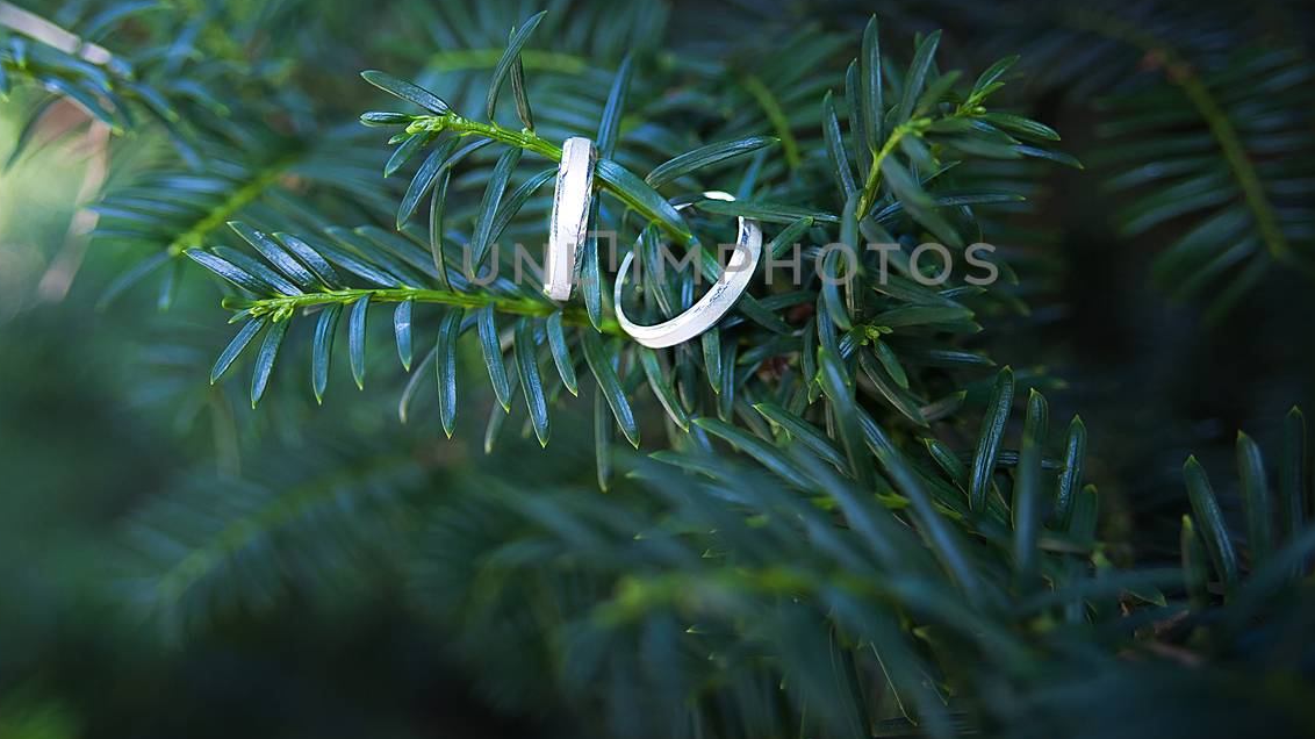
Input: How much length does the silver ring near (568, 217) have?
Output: Around 2.0 cm long.
